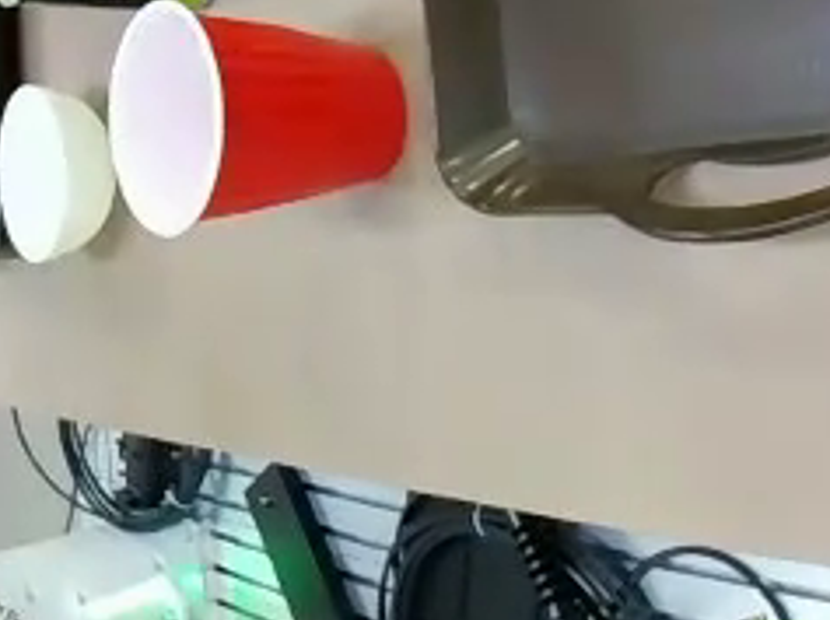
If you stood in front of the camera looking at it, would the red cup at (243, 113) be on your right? Yes.
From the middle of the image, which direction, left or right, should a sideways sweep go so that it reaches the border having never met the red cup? Right.
